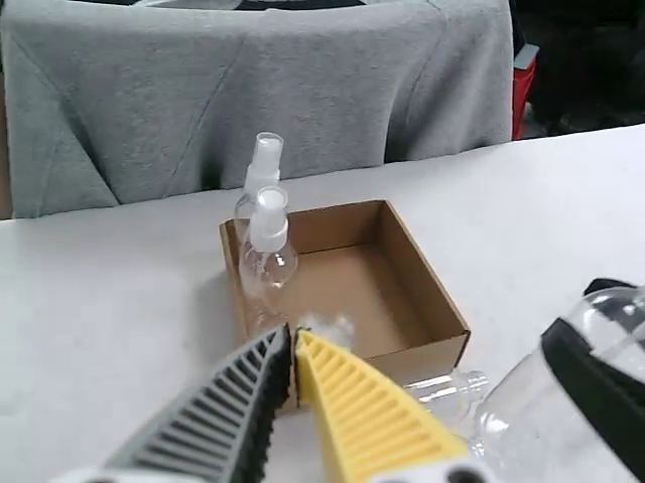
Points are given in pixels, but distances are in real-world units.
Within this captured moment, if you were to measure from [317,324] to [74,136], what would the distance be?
331 millimetres

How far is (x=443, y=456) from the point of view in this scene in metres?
0.082

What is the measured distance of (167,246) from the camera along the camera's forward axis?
1.581ft

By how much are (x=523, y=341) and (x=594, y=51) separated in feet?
5.448

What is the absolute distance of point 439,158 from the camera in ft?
1.908

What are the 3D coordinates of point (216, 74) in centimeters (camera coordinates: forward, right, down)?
(47.7, -11.3, -17.6)

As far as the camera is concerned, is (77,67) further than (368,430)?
Yes

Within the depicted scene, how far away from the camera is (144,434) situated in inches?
3.32

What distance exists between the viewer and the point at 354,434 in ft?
0.298

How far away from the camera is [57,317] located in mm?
421

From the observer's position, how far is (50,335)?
1.334 feet

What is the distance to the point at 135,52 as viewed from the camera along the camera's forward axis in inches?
17.58

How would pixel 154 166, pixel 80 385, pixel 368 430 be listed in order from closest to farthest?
pixel 368 430 < pixel 80 385 < pixel 154 166

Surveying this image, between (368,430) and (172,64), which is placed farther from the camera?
(172,64)

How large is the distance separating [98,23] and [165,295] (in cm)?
26.0

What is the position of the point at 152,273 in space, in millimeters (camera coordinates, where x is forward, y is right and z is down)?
(457, -172, 30)

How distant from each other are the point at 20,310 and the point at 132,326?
0.367 ft

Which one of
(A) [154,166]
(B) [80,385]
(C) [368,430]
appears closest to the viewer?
(C) [368,430]

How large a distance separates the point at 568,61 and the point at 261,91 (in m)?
1.615

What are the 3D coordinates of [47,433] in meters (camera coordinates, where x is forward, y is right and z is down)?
(0.345, -0.210, 0.145)

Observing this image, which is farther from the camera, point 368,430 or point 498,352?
point 498,352

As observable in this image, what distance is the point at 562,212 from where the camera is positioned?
1.684ft

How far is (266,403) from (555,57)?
6.532 ft
